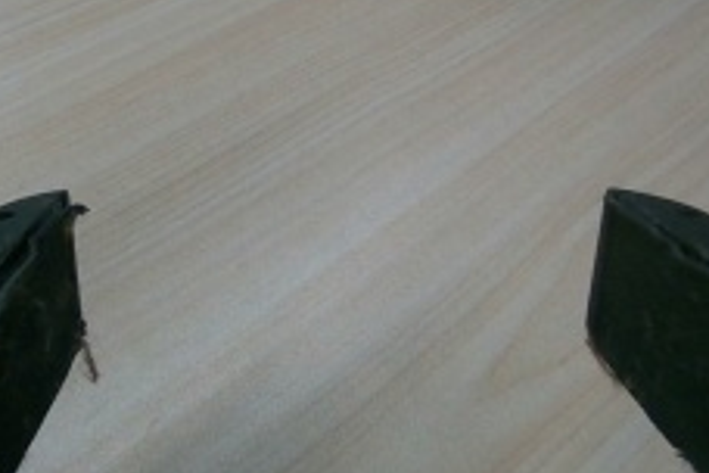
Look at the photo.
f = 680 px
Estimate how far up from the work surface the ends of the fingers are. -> 4.2cm.
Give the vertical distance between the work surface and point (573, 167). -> 0.0cm.
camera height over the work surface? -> 13.2cm.
